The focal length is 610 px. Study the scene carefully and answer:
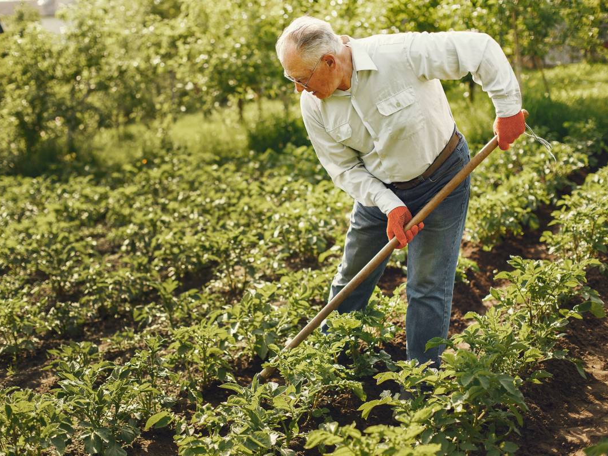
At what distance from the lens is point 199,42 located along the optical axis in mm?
8872

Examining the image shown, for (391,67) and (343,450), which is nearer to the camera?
(343,450)

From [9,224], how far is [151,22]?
6.43 m

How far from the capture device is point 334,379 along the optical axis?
275 centimetres

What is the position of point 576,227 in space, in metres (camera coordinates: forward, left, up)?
(3.80, -1.68, 0.00)

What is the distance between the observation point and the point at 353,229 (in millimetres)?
3175

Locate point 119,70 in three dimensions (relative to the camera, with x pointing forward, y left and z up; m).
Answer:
(9.01, 2.73, 2.33)

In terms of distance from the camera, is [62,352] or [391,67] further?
[62,352]

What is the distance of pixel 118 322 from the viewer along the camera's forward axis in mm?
4406

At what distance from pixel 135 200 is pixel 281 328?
3.55 m

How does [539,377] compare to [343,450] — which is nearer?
[343,450]

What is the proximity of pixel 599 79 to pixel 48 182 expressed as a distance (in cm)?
690

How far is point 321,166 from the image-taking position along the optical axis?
6489mm

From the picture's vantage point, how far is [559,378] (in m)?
3.09

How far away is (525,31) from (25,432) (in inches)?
253

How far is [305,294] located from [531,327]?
4.03ft

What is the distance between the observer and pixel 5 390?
276cm

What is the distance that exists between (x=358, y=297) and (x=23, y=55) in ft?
24.0

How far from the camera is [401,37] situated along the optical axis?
8.77 feet

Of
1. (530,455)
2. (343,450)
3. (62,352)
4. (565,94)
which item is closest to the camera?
(343,450)

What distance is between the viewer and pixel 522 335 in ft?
9.08

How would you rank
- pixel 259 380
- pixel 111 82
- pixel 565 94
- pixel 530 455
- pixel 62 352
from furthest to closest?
pixel 111 82, pixel 565 94, pixel 62 352, pixel 259 380, pixel 530 455

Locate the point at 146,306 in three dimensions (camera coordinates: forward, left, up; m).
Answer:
(3.90, 1.01, -0.50)
